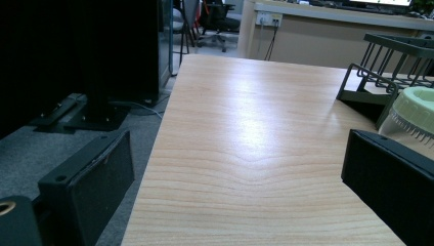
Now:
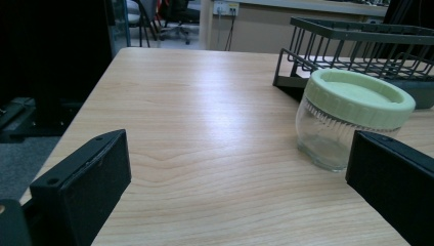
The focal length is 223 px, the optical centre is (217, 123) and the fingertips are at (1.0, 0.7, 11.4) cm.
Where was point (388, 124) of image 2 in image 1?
out of view
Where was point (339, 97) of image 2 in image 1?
out of view
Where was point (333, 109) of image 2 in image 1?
[432, 127]
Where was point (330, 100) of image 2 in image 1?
[431, 119]
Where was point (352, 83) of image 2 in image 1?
out of view
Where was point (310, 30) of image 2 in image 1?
[391, 47]
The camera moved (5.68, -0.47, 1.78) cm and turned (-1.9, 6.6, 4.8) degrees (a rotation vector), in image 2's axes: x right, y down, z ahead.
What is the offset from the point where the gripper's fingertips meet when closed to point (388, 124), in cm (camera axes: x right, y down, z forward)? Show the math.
Match in image 1: out of view, so can't triangulate
Depth by eye ~ 16.0 cm
Right of the camera = (x - centre x) * depth / focal length = (388 - 217) * 16.0 / 223 = 12.3 cm
Down from the camera = (y - centre y) * depth / focal length = (124 - 123) * 16.0 / 223 = 0.1 cm
Offset = (right, down, depth) - fingertips = (12.3, 0.1, 16.0) - (1.0, 0.7, 11.4) = (11.3, -0.6, 4.6) cm
Would closing now pinch that exact spot? no
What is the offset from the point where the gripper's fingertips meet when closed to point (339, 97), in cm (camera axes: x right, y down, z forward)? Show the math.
Match in image 1: out of view, so can't triangulate
Depth by eye ~ 16.5 cm
Right of the camera = (x - centre x) * depth / focal length = (339 - 217) * 16.5 / 223 = 9.0 cm
Down from the camera = (y - centre y) * depth / focal length = (97 - 123) * 16.5 / 223 = -1.9 cm
Offset = (right, down, depth) - fingertips = (9.0, -1.9, 16.5) - (1.0, 0.7, 11.4) = (8.0, -2.6, 5.1) cm
Would closing now pinch that exact spot? no
